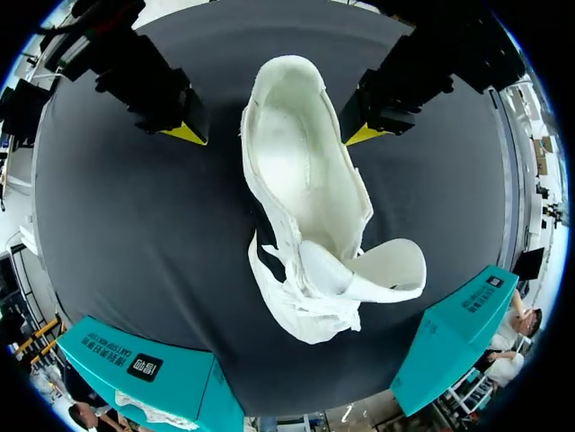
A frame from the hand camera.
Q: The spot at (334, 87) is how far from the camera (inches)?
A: 8.2 inches
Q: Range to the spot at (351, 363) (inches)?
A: 9.7 inches
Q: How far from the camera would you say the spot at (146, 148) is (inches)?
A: 8.1 inches
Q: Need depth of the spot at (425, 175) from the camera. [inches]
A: 8.7 inches
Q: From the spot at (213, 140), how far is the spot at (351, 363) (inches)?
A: 17.2 inches
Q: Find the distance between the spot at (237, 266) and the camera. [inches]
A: 8.7 inches
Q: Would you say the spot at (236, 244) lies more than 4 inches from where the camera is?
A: yes
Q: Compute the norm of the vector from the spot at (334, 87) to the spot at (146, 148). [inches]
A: 10.6 inches
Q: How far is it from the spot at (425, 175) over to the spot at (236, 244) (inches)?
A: 11.7 inches
